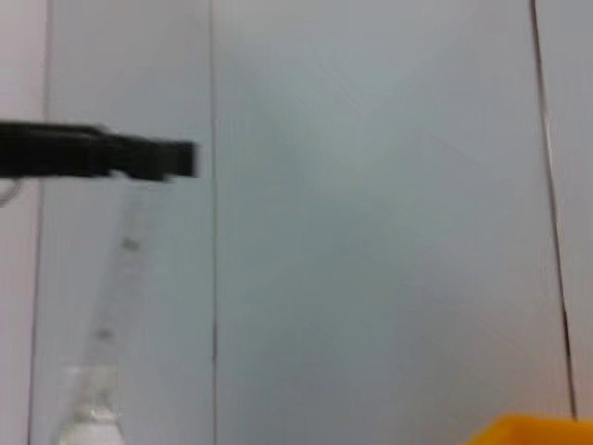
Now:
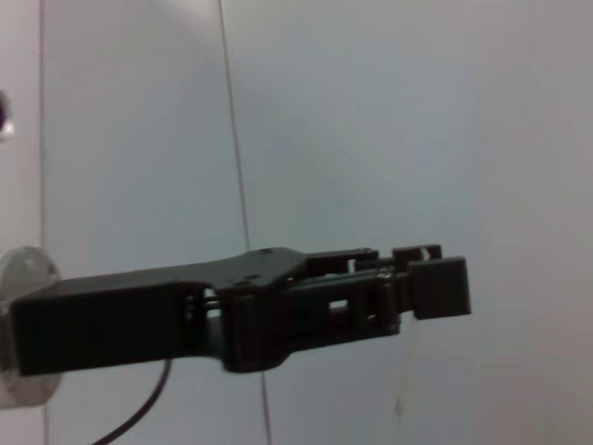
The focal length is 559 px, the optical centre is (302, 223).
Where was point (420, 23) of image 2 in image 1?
[384, 24]
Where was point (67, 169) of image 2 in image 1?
[69, 114]
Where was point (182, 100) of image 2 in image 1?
[175, 65]
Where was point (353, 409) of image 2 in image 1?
[285, 355]
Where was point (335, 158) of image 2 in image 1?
[298, 137]
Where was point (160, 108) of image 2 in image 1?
[155, 70]
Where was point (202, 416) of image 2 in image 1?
[162, 347]
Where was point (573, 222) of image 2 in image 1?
[480, 220]
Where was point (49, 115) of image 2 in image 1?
[58, 62]
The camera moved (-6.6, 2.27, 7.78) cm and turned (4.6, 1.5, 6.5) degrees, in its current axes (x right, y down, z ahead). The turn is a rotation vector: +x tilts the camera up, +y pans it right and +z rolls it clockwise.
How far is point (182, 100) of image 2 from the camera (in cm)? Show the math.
Match in image 1: (175, 65)
Lens distortion: small
Without the rotation = (175, 65) rotated by (-4.6, -1.5, -6.5) degrees = (148, 127)
Shift in x = 148 - 182 = -34 px
Pixels from centre = 148 - 302 = -154 px
Depth = (focal length × move right - pixels from centre × move ahead) / shift = (559 × (-6.6) - (-154) × 7.78) / (-34) = (-3689.4 - (-1198.12)) / (-34) = -2491.28 / (-34) = 73.3 cm
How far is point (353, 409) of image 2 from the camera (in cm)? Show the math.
Match in image 1: (285, 355)
Lens distortion: small
Without the rotation = (285, 355) rotated by (-4.6, -1.5, -6.5) degrees = (288, 405)
Shift in x = 288 - 353 = -65 px
Pixels from centre = 288 - 302 = -14 px
Depth = (focal length × move right - pixels from centre × move ahead) / shift = (559 × (-6.6) - (-14) × 7.78) / (-65) = (-3689.4 - (-108.92)) / (-65) = -3580.48 / (-65) = 55.1 cm
